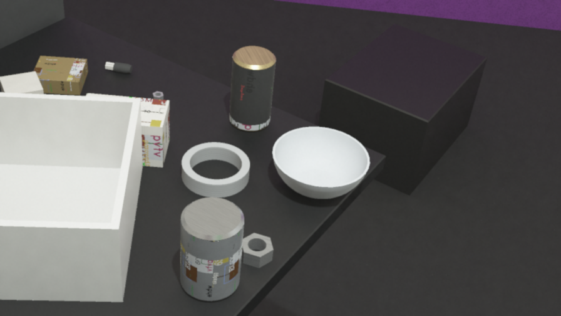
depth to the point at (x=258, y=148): 118.3 cm
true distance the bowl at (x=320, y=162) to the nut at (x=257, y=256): 23.8 cm
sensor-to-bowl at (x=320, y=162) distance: 115.7 cm
